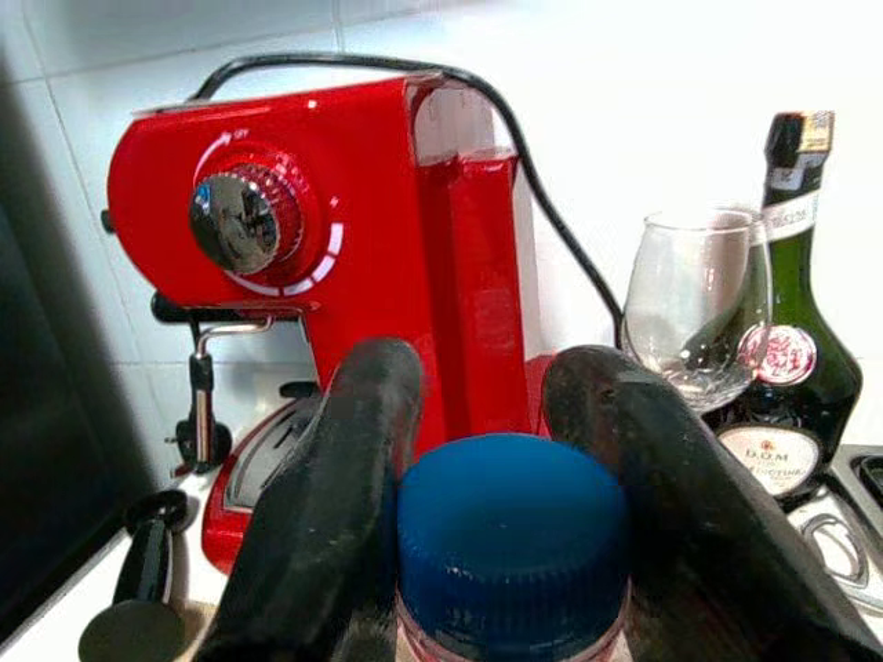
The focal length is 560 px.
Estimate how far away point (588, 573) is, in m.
0.061
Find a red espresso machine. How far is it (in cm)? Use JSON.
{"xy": [360, 213], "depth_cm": 23.4}
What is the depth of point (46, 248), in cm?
50.5
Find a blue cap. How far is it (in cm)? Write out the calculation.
Position in the image: (513, 524)
Edge pixels: (399, 550), (627, 544)
Apparent span = sqrt((627 - 399)**2 + (550 - 544)**2) = 228 px
Physical span ~ 2.6 cm
Distance = focal length * physical span / apparent span = 560 * 2.6 / 228 = 6.4 cm
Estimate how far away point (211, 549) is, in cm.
34.5
